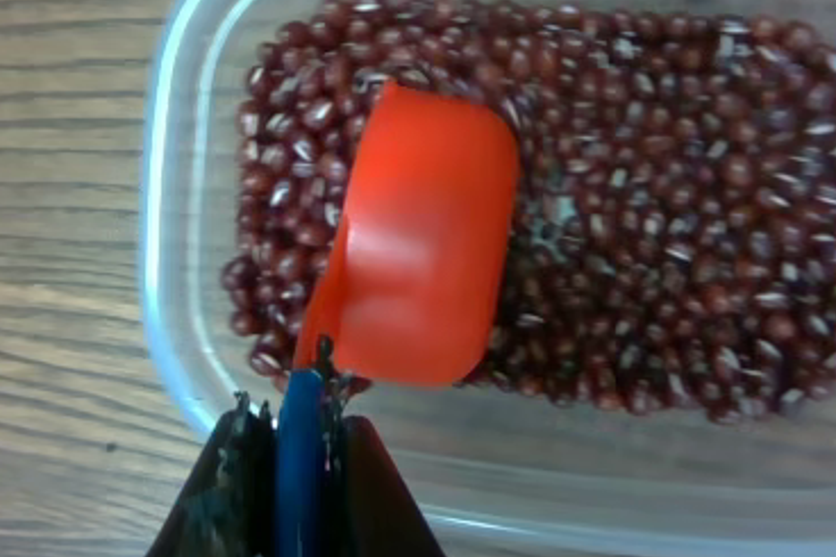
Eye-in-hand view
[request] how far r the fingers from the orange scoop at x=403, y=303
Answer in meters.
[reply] Looks like 0.050 m.
